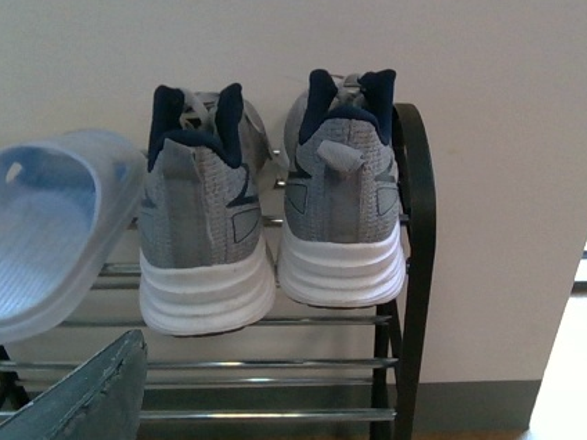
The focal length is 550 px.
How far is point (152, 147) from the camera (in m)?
0.298
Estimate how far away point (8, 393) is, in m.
0.698
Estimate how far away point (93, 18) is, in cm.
48.1
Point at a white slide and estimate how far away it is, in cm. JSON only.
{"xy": [43, 258], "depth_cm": 35.2}
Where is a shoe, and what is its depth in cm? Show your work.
Pixel: (341, 258)
Opposite edges: (341, 83), (341, 306)
Apparent size = 306 - 83 = 223 px
True size ≈ 12.9 cm
Distance = focal length × true size / apparent size = 550 × 12.9 / 223 = 31.8 cm
